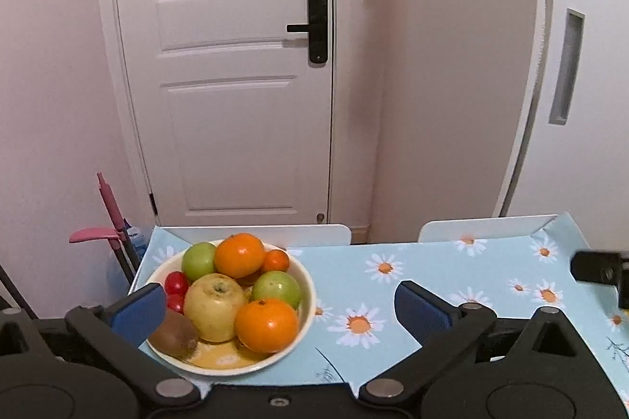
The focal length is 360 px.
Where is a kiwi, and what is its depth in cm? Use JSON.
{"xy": [174, 333], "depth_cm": 31.5}
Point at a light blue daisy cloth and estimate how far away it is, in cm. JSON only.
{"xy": [428, 270], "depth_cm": 45.2}
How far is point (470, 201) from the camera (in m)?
0.653
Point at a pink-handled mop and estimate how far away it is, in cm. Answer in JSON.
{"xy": [111, 202], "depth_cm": 57.2}
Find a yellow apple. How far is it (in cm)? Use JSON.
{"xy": [214, 306], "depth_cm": 34.0}
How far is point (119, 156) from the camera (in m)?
1.297
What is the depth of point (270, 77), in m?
1.219
